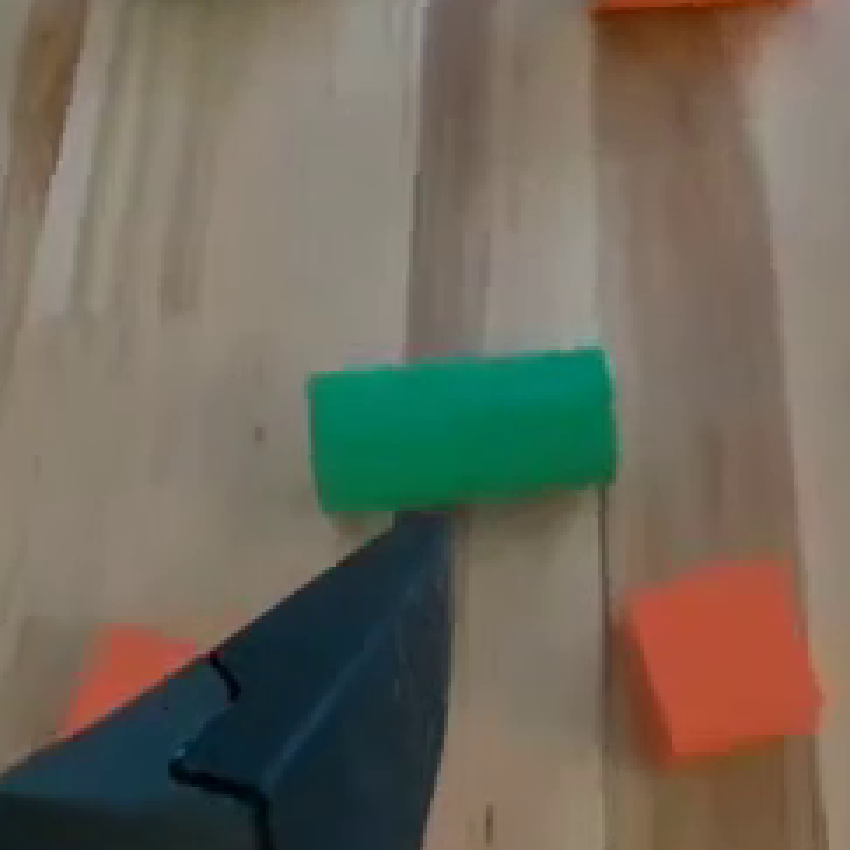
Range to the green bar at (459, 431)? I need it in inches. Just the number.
9.0

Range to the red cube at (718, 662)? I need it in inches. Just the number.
8.2

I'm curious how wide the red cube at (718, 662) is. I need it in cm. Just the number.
3.3

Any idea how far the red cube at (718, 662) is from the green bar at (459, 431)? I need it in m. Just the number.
0.068

